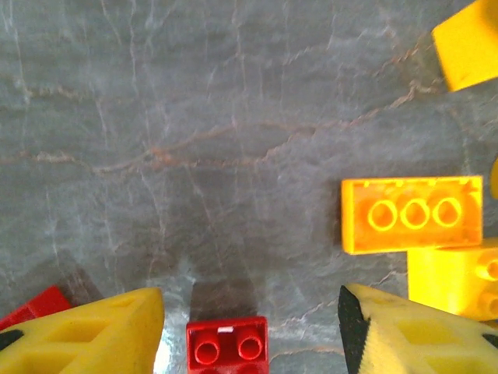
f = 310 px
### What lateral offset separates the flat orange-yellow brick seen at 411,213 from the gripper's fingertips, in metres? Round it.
right 0.07 metres

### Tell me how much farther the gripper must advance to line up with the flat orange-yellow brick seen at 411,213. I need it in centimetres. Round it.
5 centimetres

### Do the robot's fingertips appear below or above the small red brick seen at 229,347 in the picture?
above

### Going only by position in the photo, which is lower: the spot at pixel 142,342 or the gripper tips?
the spot at pixel 142,342

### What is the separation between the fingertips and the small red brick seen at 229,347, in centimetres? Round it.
4 centimetres

